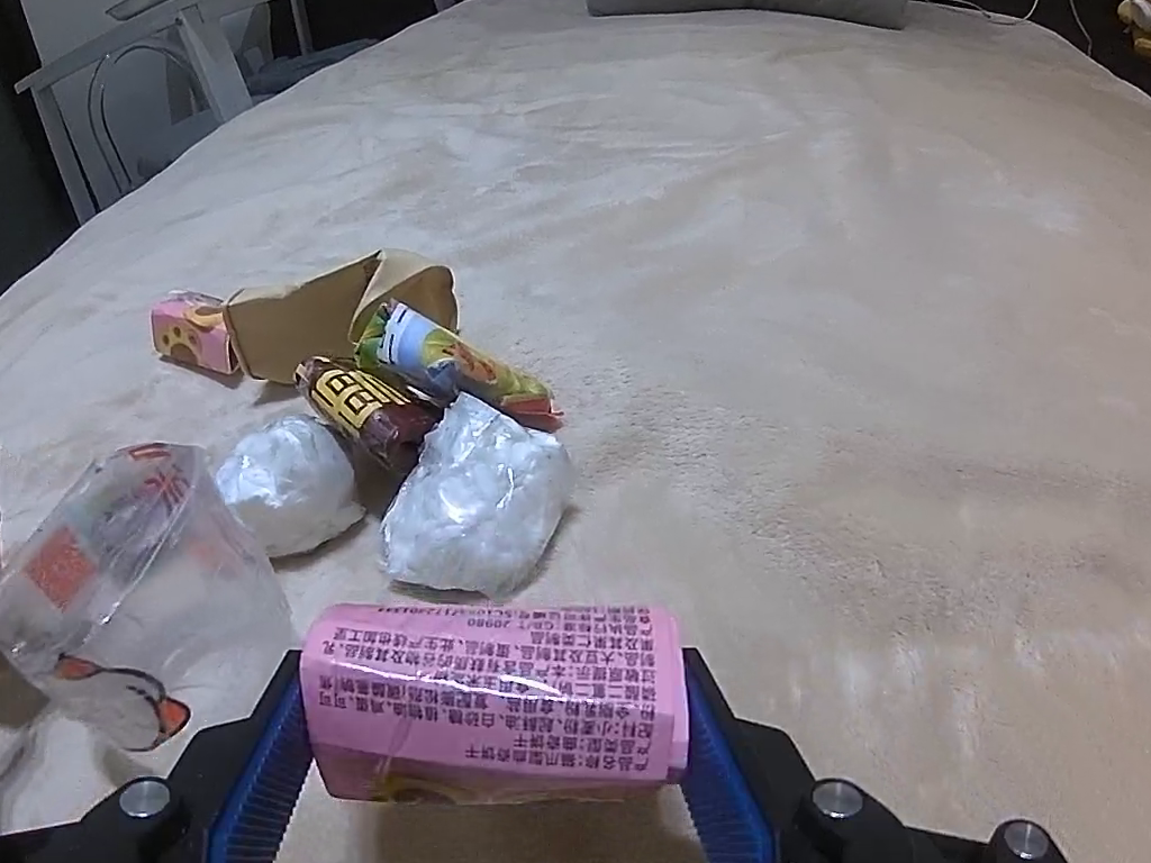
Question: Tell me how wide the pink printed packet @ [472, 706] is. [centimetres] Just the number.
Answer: 3.2

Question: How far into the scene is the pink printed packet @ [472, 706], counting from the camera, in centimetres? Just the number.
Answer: 10.0

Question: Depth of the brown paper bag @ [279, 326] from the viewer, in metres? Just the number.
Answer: 0.275

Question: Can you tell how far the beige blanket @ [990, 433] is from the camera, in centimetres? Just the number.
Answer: 20.0

